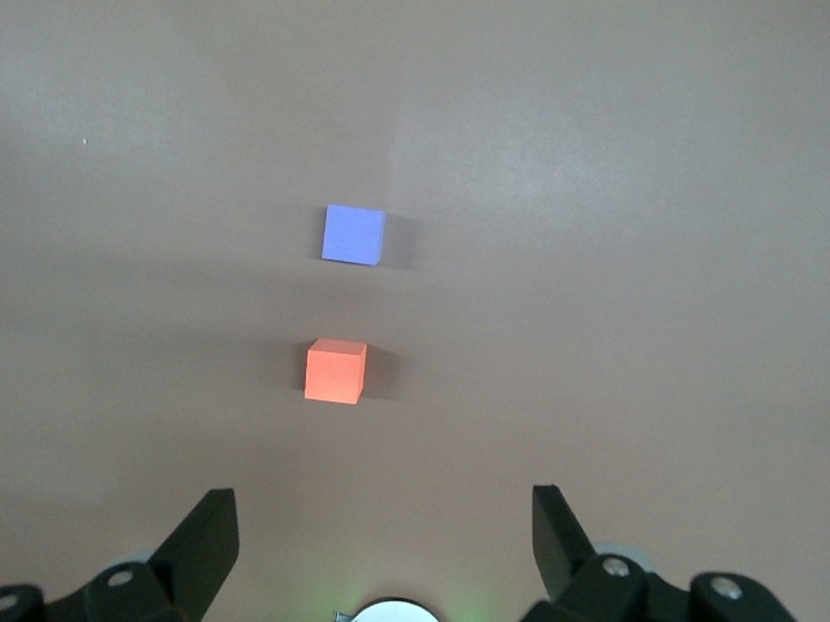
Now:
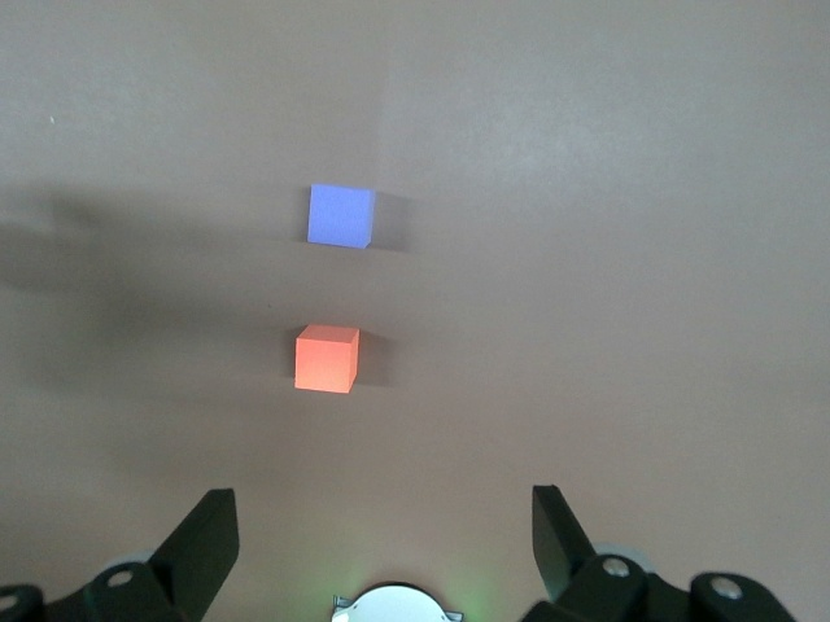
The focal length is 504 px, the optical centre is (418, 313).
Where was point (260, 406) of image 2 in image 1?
[268, 417]
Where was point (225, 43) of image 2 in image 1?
[250, 75]
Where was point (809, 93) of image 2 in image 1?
[785, 132]
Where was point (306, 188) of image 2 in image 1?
[322, 208]
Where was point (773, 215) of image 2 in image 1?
[756, 241]
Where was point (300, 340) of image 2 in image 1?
[311, 351]
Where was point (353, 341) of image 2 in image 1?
[361, 354]
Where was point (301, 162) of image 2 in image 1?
[317, 185]
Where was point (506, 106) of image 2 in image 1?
[509, 137]
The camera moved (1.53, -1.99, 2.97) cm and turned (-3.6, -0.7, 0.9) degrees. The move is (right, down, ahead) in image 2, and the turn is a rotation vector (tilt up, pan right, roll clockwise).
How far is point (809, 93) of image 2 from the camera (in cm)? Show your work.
Match in image 1: (785, 132)
Lens distortion: small
Without the rotation = (785, 132) rotated by (3.6, 0.7, -0.9) degrees = (801, 87)
Shift in x = 801 − 809 = -8 px, too small to triangulate
Estimated depth ≈ 52.5 cm
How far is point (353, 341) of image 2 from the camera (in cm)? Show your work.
Match in image 1: (361, 354)
Lens distortion: small
Without the rotation = (361, 354) rotated by (3.6, 0.7, -0.9) degrees = (368, 323)
Shift in y = 323 − 341 = -18 px
Pixels from centre = 323 − 313 = 10 px
Depth = (focal length × move down − pixels from centre × move ahead) / shift = (504 × (-1.99) − 10 × 2.97) / (-18) = (-1002.96 − 29.7) / (-18) = -1032.66 / (-18) = 57.4 cm
